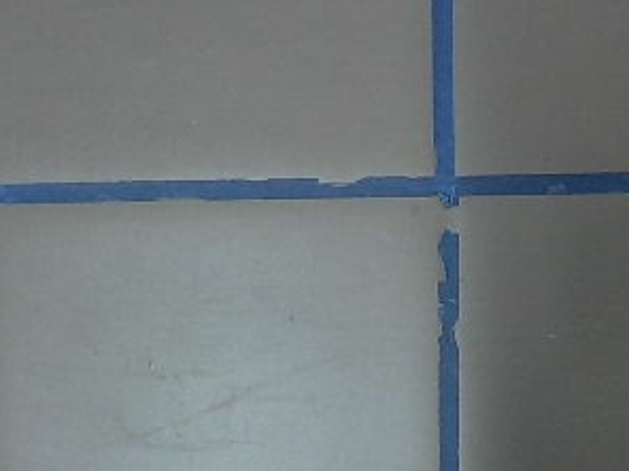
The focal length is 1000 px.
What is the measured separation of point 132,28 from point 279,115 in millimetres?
80

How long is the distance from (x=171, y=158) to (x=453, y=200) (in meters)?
0.137

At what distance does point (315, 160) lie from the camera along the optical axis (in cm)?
48.1

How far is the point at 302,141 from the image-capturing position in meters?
0.481

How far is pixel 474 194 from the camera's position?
473 millimetres

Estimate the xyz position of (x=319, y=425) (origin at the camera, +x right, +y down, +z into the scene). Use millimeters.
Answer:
(2, 94, 488)

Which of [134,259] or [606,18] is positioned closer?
[606,18]

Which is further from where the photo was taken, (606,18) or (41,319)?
(41,319)

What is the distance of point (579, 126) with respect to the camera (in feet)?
1.525

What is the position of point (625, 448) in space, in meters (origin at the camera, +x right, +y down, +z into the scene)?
(0.152, 0.104, 0.470)

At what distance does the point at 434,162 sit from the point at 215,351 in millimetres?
141

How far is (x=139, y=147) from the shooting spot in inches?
19.32

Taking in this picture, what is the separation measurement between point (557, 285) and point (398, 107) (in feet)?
0.373

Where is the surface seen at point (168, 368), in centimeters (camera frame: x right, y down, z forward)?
(-7.2, 6.6, 49.6)

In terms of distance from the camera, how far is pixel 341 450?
488 mm

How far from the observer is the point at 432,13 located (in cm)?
47.0

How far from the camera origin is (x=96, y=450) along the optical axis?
50.3 centimetres

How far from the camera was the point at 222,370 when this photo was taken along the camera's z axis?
493mm

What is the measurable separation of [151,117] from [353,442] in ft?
0.607

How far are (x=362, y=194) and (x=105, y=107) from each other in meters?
0.129
